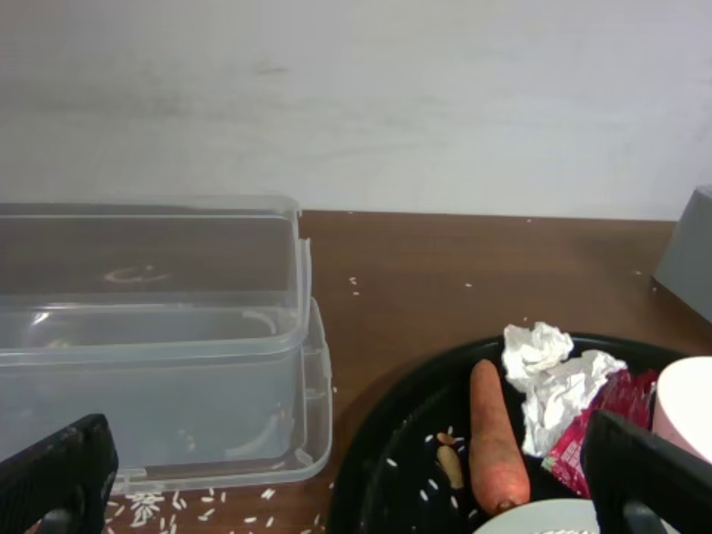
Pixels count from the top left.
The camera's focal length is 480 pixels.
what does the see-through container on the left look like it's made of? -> clear plastic
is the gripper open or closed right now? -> it's open, with its two fingers wide apart.
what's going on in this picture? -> a gripper is over a brown table with a clear plastic container, scattered white grains, and a black tray holding a carrot, crumpled foil, a shiny red wrapper and some dishes.
Pick the nearer of the carrot seen at (497, 436) and point (666, 132). -> the carrot seen at (497, 436)
